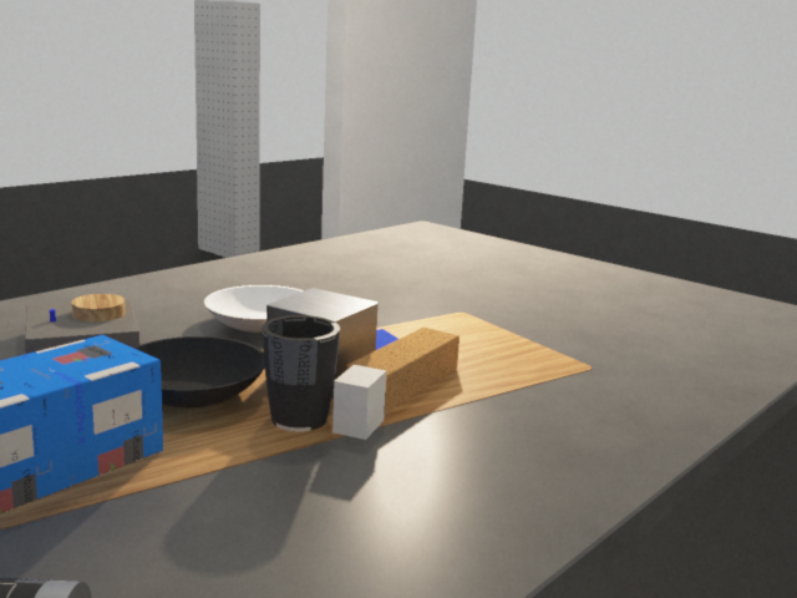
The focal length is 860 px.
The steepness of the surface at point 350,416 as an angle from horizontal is 90 deg.
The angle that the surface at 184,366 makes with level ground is 34 deg.
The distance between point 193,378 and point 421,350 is 21 cm.
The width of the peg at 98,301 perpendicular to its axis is 5 cm.
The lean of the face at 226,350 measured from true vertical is 36 deg.
